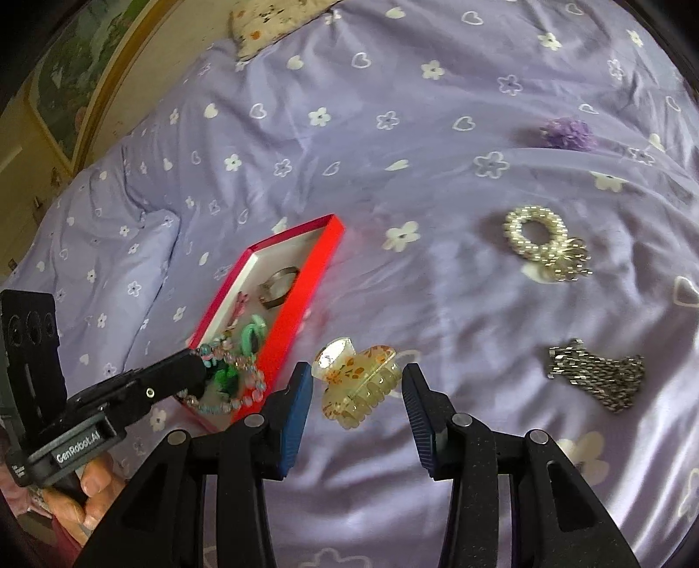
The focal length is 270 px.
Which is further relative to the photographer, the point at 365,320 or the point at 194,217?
the point at 194,217

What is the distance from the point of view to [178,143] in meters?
0.516

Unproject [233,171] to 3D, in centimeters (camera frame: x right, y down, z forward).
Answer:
(-29.4, -30.9, 54.8)

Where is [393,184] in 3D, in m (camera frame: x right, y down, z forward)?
(0.052, -0.155, 0.336)

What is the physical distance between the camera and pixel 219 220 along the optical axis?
1.986 ft

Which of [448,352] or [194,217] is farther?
[194,217]

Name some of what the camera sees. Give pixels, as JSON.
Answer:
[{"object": "chain", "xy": [598, 376]}, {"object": "pearl ring", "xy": [537, 236]}]

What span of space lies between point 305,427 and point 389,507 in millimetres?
93

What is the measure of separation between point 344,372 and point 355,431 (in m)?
0.075

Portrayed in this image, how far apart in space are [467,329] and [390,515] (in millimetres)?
135

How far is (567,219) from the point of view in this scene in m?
0.175

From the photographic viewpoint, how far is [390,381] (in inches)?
4.58

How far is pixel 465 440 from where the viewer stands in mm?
67

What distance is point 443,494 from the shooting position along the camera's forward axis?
0.377 ft

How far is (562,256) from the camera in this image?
16.4 centimetres

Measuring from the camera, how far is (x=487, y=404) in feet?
0.455

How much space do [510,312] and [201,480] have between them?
0.200 metres

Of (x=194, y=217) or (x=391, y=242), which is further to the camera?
(x=194, y=217)
